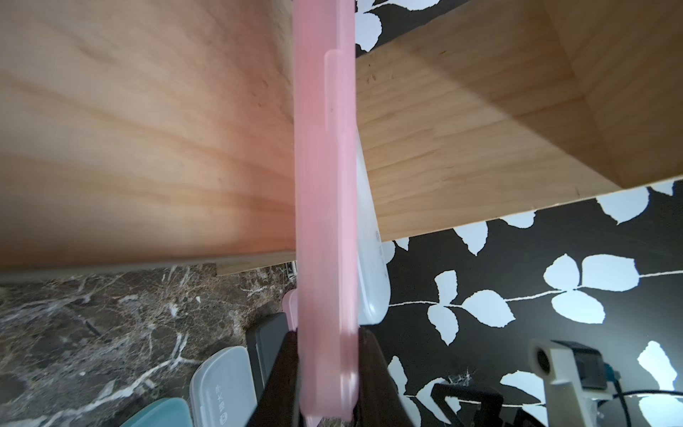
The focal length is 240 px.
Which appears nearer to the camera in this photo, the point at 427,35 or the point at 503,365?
the point at 427,35

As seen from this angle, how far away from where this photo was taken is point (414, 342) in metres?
0.634

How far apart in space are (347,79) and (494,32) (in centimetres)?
22.5

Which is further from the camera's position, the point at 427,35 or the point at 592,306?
the point at 592,306

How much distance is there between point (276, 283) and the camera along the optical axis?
1.427ft

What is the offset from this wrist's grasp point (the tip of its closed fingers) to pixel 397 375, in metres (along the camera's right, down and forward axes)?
(0.169, 0.376, 0.552)

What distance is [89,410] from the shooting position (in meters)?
0.190

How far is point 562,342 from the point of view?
0.786 feet

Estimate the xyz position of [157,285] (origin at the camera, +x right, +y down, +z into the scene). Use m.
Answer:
(-0.191, 0.079, 0.257)

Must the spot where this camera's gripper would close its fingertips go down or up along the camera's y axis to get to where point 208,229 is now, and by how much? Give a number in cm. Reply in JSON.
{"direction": "up", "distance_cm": 4.4}

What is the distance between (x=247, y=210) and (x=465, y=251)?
0.627 metres

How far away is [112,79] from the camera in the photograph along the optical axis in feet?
0.198

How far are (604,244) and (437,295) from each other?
1.154 feet

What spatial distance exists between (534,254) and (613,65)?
0.506 m

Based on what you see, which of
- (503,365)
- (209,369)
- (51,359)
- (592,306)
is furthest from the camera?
(503,365)

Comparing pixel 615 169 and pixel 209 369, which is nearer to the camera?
pixel 209 369

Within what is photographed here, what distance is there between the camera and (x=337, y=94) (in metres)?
0.073

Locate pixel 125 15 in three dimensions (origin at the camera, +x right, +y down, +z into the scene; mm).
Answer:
(-59, -50, 67)

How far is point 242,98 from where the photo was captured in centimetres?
10.6

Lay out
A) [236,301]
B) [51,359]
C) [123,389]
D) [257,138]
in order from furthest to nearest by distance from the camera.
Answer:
[236,301] → [123,389] → [51,359] → [257,138]

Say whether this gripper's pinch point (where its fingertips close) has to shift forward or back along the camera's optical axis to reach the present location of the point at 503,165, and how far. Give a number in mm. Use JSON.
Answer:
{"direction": "forward", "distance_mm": 115}

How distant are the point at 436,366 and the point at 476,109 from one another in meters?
0.624

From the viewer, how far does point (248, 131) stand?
106 mm

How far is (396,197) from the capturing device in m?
0.244

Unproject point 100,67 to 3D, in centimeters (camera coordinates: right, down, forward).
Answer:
(-5.8, -3.2, 5.9)

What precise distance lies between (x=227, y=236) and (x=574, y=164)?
25.9cm

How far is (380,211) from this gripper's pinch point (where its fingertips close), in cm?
16.8
